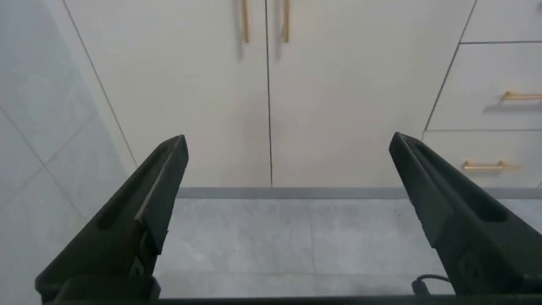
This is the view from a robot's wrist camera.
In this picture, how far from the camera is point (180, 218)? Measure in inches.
Point (180, 218) sits about 35.5 in away.
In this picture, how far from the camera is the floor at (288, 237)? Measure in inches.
The floor at (288, 237) sits about 33.3 in away.
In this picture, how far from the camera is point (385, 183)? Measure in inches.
Point (385, 183) sits about 33.0 in away.
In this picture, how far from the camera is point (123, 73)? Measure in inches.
Point (123, 73) sits about 24.8 in away.
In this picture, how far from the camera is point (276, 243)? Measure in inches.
Point (276, 243) sits about 32.8 in away.
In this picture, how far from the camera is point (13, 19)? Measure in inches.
Point (13, 19) sits about 19.1 in away.
